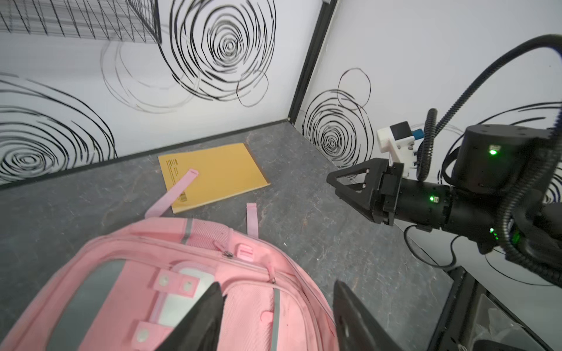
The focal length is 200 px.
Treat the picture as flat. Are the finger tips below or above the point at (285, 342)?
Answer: Above.
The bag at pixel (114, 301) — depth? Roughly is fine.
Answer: 275 mm.
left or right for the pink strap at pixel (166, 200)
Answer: Left.
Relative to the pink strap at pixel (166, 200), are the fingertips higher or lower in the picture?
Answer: Lower.
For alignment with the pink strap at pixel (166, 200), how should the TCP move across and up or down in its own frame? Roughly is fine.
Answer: 254 mm to the left; 157 mm down.
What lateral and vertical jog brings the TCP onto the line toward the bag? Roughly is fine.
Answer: 230 mm to the left; 180 mm down.
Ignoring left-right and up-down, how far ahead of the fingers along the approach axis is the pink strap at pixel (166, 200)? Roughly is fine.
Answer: 324 mm.
